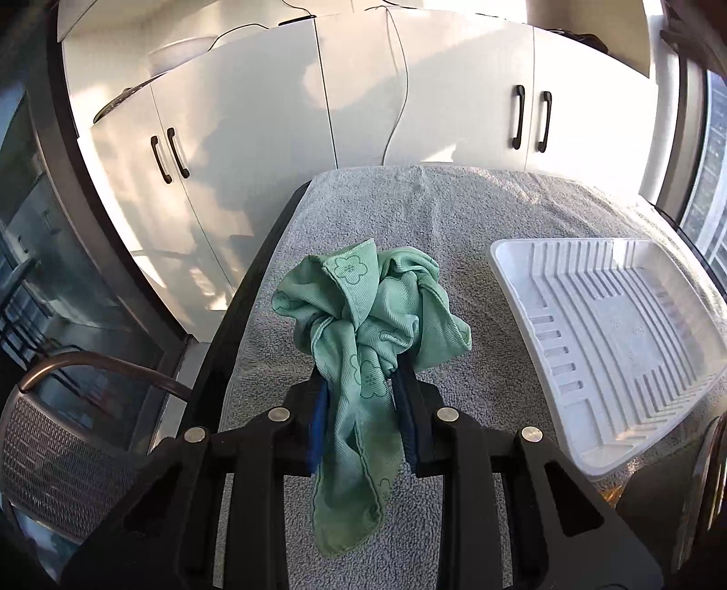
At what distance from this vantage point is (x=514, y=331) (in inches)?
7.27

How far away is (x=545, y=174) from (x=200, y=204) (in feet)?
2.594

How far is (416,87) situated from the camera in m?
0.384

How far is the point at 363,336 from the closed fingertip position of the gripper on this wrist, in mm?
33

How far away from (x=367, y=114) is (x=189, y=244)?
0.587 metres

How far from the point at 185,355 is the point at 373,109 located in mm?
1193

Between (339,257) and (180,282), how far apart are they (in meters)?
0.923

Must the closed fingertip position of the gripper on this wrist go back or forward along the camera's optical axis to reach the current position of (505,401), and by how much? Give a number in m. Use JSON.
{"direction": "forward", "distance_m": 0.019}

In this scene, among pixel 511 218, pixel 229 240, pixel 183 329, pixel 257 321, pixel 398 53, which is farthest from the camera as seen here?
pixel 183 329

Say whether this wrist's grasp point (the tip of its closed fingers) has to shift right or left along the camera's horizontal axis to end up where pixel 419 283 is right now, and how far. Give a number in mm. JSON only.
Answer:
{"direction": "right", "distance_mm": 23}

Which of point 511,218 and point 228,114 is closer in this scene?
point 511,218

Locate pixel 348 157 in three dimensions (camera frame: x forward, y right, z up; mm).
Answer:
(495, -24, 253)

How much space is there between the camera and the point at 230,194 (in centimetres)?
56.2

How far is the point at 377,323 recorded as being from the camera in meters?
0.105

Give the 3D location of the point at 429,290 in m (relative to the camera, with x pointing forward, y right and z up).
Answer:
(0.106, 0.027, 0.000)

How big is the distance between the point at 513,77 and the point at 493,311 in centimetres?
44.8

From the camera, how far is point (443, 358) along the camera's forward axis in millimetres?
104

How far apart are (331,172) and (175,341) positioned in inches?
40.48

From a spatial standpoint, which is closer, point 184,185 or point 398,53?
point 398,53

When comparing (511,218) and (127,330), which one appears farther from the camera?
(127,330)

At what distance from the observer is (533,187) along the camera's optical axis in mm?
350

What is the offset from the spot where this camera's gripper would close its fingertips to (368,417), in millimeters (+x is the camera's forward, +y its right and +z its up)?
(-39, 3, -10)

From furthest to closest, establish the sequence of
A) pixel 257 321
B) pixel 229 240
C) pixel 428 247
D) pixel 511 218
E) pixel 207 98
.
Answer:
pixel 229 240, pixel 207 98, pixel 511 218, pixel 428 247, pixel 257 321

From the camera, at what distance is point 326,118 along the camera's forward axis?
1.441ft

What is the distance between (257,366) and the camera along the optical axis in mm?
189

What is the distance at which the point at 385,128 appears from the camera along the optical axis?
0.447 metres

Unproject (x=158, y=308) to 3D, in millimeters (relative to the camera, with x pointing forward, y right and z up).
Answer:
(898, -799, -74)
